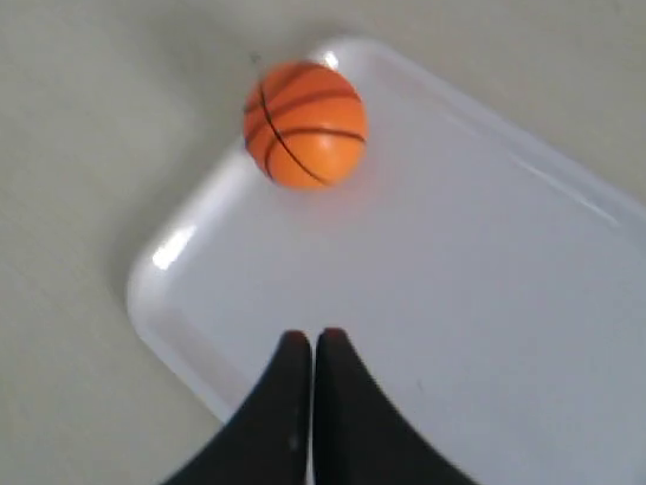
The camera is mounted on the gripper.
- Give me the range from the camera to point [388, 135]. No need to be exact. Answer in a sentence.
- I'd estimate 31 cm.
- How far off is the orange ball from whoever took this picture? No need to be exact. Answer in a sentence.
- I'd say 25 cm.
- Let me check the distance from the tray near [473, 266] to point [56, 104]. No need to be exact. Answer in a sentence.
- My estimate is 25 cm.
- If I'm looking through this camera, how far away is point [320, 403]? No need to be exact. Tell me briefly.
- 10 cm from the camera.
